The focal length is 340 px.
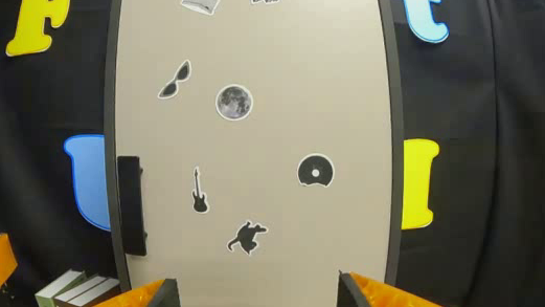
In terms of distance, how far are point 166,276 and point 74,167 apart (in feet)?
1.970

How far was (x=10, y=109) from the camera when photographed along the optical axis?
78.7cm

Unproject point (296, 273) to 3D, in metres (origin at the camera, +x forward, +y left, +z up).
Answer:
(0.407, -0.033, -0.177)

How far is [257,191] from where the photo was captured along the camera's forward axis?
1.326 ft

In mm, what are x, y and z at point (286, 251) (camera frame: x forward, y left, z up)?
(406, -18, -142)

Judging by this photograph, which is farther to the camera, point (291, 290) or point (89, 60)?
point (89, 60)

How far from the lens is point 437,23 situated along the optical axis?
3.030 ft

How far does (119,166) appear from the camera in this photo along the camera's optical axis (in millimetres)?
381

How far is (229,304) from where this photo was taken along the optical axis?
0.414 meters

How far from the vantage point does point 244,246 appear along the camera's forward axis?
16.09 inches

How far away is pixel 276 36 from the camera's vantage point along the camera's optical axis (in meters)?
0.394

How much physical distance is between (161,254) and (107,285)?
0.380m

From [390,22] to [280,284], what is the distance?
0.408 metres

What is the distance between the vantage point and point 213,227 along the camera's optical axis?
0.410 meters

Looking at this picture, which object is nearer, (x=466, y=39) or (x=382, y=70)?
(x=382, y=70)

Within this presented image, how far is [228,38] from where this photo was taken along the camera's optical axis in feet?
1.305

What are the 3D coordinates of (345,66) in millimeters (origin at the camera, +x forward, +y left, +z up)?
(388, -91, 119)

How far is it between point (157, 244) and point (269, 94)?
0.266 metres

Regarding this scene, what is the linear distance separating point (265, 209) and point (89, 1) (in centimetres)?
89.5

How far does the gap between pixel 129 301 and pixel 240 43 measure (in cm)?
36.0

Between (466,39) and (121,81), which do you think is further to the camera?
(466,39)
